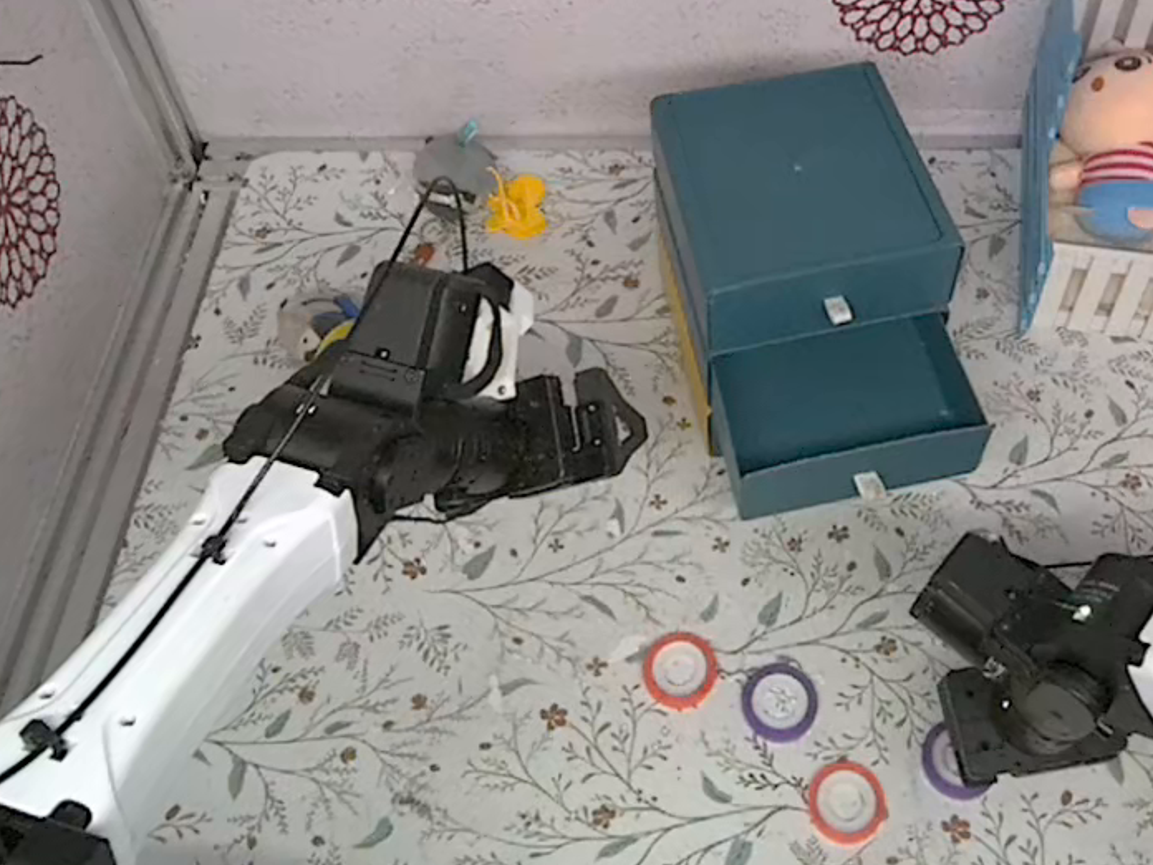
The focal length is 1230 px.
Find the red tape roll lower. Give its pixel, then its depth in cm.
(847, 806), 83.9 cm
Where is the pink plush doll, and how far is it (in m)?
(1125, 110), 1.073 m
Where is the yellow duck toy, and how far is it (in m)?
(517, 209), 1.170 m
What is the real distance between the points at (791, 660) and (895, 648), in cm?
7.9
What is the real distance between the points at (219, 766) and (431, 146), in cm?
54.6
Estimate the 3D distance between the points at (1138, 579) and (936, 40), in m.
0.695
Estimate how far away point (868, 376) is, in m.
0.950
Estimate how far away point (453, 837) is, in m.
0.831
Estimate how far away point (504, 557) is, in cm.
96.3
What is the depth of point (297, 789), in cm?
84.7
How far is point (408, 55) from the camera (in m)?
1.204
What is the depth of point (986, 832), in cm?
83.3
